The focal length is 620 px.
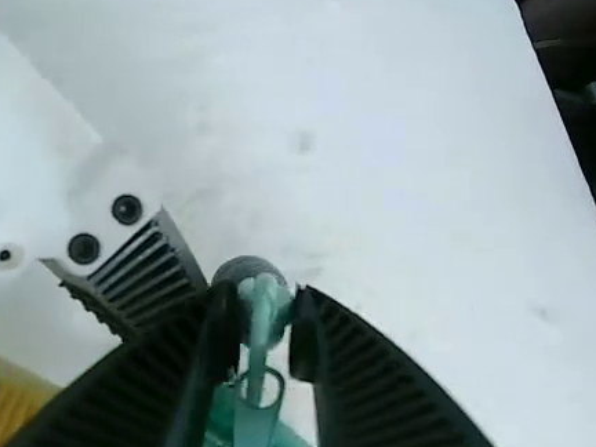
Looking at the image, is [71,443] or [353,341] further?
[353,341]

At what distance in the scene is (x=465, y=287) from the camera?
16.72 inches

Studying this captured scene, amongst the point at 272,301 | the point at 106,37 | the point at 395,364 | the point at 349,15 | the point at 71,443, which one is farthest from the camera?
the point at 349,15

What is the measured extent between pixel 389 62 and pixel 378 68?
0.52 inches

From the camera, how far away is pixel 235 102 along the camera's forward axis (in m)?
0.383

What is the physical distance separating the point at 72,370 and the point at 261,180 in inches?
5.94

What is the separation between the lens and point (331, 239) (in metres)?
0.385

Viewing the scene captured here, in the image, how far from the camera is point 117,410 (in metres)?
0.094

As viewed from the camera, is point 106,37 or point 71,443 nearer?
point 71,443

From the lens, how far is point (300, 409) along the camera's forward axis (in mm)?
340

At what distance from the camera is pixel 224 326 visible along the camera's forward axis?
0.123 m

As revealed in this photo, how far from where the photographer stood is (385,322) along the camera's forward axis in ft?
1.264

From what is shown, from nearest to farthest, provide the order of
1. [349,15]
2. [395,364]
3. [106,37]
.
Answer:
[395,364] → [106,37] → [349,15]

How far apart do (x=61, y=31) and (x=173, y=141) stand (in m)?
0.086

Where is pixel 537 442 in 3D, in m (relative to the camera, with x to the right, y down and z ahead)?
(0.156, 0.142, 0.412)

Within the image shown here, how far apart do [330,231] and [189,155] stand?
0.098 m

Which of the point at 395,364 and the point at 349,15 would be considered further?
the point at 349,15

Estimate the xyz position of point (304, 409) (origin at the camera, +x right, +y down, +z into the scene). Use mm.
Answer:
(3, 101, 341)

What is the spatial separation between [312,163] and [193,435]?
306mm

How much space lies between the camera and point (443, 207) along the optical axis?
1.437 ft

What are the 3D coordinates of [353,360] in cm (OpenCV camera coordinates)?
(1.0, 2.4, 11.1)

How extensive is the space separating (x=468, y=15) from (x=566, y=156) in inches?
5.60

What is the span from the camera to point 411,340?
0.390m
